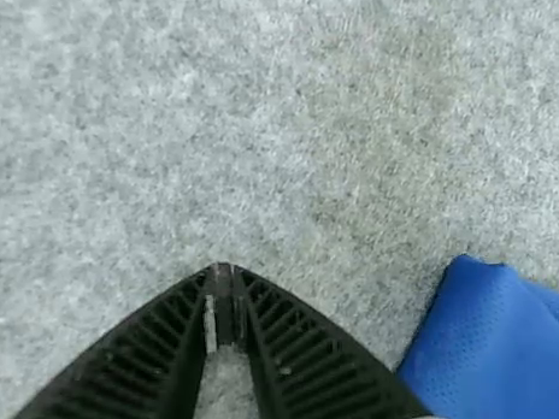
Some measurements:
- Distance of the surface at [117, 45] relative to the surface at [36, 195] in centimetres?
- 4 centimeters
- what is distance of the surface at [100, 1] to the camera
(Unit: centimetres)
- 11 centimeters
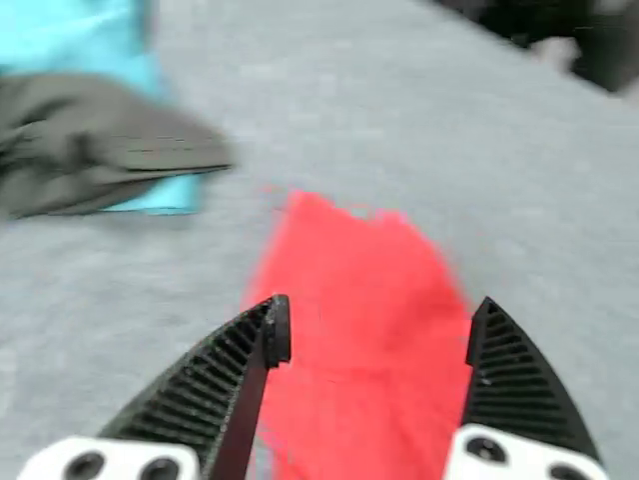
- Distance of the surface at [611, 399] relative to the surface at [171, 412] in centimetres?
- 33 centimeters
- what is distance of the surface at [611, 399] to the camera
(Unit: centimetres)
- 30 centimeters
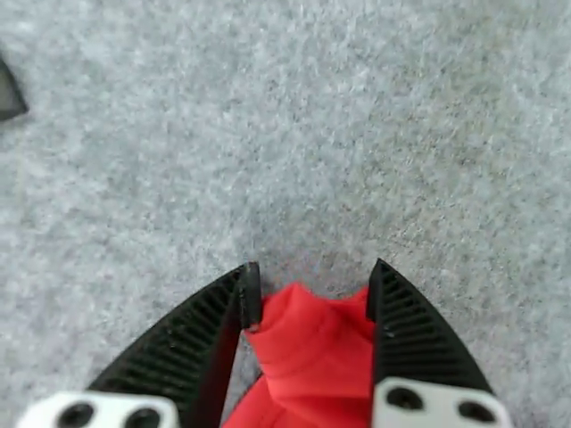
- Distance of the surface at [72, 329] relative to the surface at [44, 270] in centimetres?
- 2 centimeters
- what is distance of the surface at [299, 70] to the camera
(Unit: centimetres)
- 13 centimeters
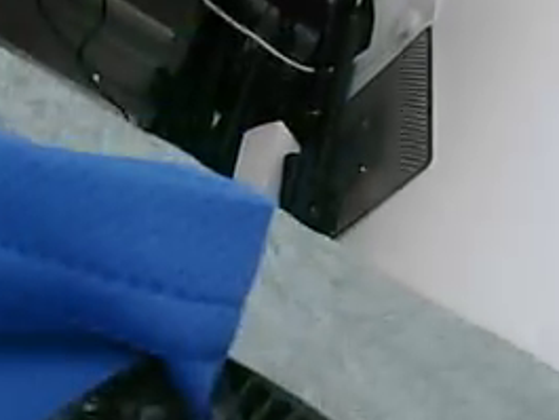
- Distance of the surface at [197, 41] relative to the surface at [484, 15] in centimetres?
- 55 centimeters
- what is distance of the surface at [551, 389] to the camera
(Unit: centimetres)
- 58 centimeters
